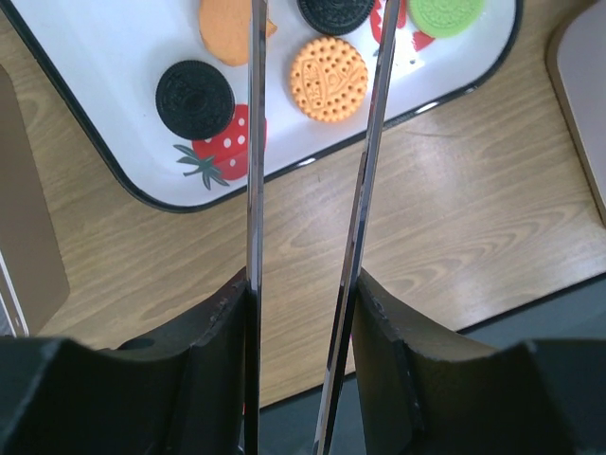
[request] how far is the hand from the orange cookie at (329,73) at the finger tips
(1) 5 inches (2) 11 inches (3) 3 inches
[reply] 1
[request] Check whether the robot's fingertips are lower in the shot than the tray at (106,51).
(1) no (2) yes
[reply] 2
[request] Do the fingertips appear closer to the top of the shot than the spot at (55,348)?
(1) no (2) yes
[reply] 2
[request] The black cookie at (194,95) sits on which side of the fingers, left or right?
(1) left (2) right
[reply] 1
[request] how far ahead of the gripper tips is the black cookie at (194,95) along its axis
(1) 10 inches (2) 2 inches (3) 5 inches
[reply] 3
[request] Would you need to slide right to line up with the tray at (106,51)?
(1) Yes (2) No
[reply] 2
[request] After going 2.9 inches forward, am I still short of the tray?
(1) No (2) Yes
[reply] 2
